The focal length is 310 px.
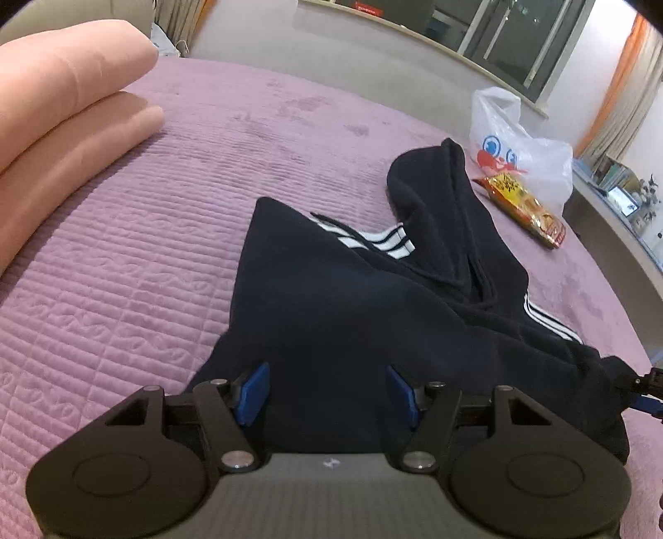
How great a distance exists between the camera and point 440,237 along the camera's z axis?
0.346 m

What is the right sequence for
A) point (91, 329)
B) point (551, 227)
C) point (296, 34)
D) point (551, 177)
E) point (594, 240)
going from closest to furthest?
point (91, 329), point (551, 227), point (551, 177), point (296, 34), point (594, 240)

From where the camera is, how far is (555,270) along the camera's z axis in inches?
20.65

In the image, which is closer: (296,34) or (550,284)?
(550,284)

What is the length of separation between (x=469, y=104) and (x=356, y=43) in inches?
29.28

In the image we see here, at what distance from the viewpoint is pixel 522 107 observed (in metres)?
1.408

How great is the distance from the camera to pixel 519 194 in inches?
23.09

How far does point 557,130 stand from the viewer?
1444 mm

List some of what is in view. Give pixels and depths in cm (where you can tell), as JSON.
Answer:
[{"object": "purple quilted bed", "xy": [124, 249], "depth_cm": 22.4}, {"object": "rolled peach blanket", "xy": [62, 125]}, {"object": "black hoodie", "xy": [340, 307]}]

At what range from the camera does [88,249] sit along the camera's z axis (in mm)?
209

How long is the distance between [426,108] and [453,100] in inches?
7.14

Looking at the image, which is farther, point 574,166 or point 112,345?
point 574,166

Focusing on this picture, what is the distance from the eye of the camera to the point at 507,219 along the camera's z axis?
590 millimetres

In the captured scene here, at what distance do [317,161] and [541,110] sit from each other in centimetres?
191.0

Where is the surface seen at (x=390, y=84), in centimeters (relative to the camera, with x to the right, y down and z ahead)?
(33.6, -116.5, 143.2)

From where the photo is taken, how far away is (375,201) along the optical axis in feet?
1.348

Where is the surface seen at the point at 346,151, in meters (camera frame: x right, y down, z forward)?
(0.027, -0.248, 0.508)

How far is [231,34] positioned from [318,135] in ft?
4.797
